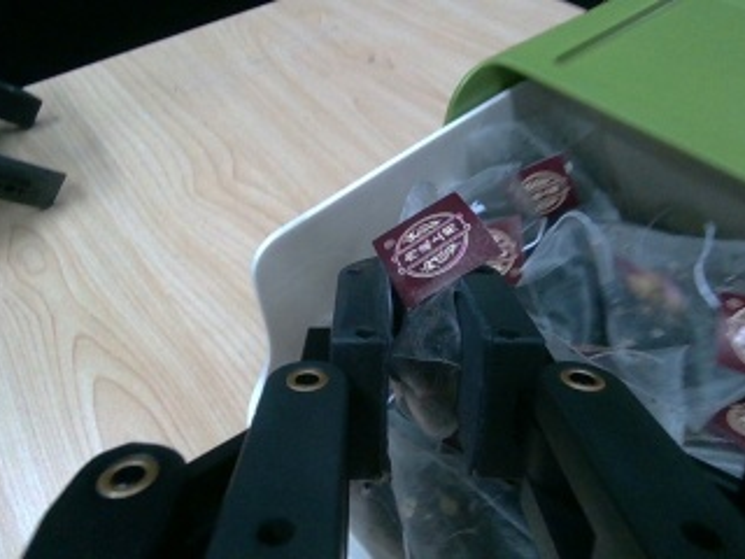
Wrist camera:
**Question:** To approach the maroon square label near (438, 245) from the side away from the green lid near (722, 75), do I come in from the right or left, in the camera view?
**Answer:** left

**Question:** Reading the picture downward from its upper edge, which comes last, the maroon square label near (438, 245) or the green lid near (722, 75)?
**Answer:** the maroon square label

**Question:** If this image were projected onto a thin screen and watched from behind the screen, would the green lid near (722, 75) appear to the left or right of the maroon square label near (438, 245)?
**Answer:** left

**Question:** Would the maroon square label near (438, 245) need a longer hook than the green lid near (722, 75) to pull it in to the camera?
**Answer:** no

